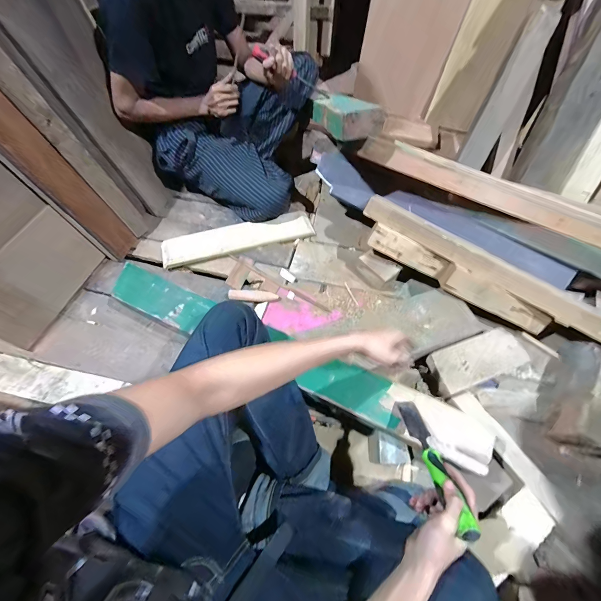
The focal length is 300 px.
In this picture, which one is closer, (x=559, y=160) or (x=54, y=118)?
(x=54, y=118)

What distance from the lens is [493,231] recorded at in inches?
34.46

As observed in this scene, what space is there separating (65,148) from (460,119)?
1511mm

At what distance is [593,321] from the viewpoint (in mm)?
736

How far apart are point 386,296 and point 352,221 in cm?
31.7

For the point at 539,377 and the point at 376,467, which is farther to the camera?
the point at 539,377

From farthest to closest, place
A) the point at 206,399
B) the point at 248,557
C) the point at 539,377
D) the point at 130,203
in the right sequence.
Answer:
1. the point at 130,203
2. the point at 539,377
3. the point at 248,557
4. the point at 206,399

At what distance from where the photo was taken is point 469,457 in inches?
22.78

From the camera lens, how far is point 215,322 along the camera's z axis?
1.886 ft

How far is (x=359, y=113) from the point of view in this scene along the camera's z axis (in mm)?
684

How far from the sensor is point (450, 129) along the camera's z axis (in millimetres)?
1335

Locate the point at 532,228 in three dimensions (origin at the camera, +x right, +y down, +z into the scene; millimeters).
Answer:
(639, -199, 824)

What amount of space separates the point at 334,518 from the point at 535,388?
2.164ft

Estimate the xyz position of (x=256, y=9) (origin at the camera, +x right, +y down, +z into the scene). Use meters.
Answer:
(-0.208, -1.380, 1.417)

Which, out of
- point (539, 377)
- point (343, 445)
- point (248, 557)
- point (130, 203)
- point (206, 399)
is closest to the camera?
point (206, 399)

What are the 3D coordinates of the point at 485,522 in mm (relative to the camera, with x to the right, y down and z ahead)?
(384, 462, 621)

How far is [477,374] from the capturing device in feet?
2.492

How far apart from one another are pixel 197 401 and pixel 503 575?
71.6 centimetres

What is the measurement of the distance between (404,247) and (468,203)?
0.798 ft

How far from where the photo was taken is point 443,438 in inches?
23.64

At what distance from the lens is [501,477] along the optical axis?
0.695 meters

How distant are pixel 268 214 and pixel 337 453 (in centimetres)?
74.4

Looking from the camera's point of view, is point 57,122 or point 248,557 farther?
point 57,122
